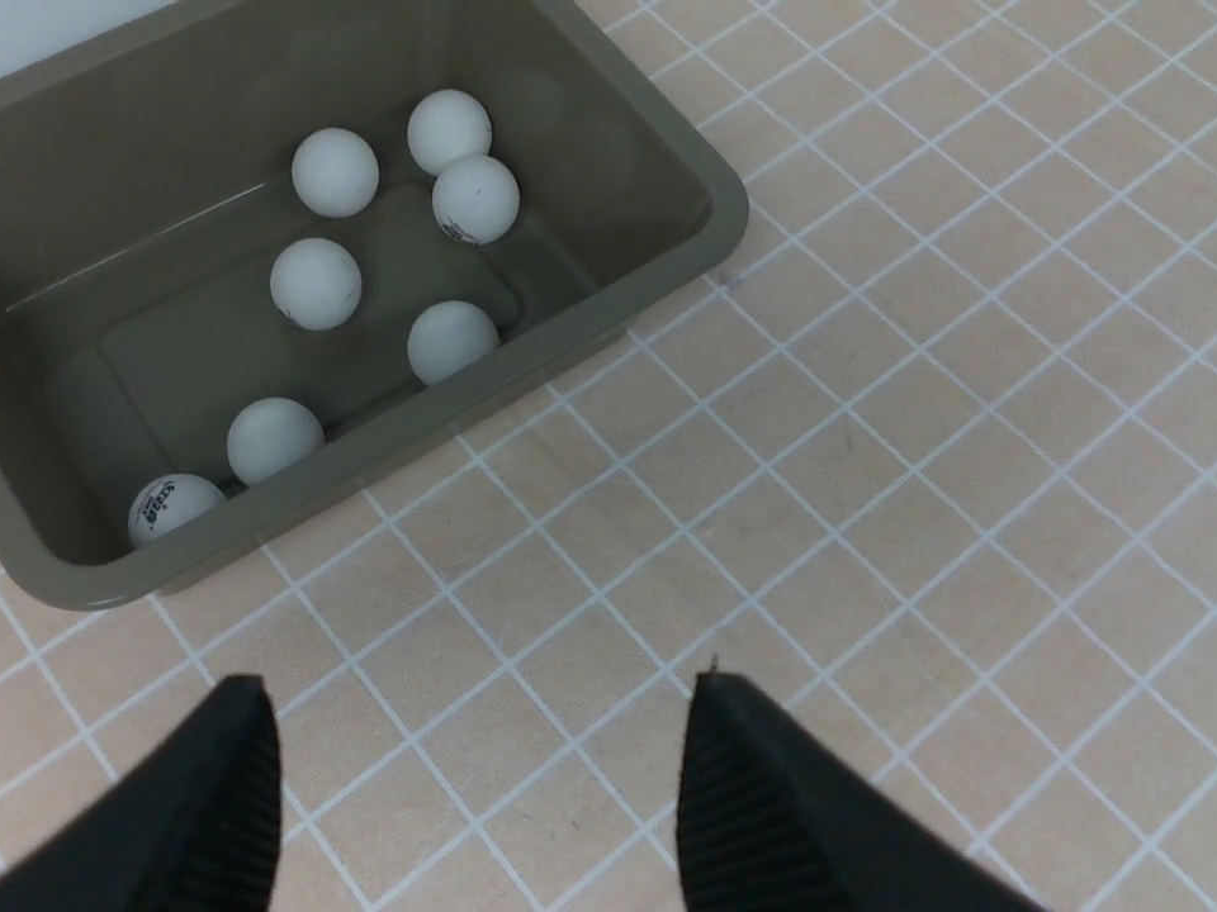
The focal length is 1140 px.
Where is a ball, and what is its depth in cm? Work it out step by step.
Position in the image: (336, 166)
Opposite edges: (335, 128), (335, 217)
Span in pixels = 217 − 128 = 89 px
Real span ≈ 3.9 cm
Distance = focal length × real span ÷ span in pixels = 1140 × 3.9 ÷ 89 = 50.0 cm
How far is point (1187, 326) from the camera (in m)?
0.524
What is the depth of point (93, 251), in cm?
52.8
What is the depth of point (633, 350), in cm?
51.7
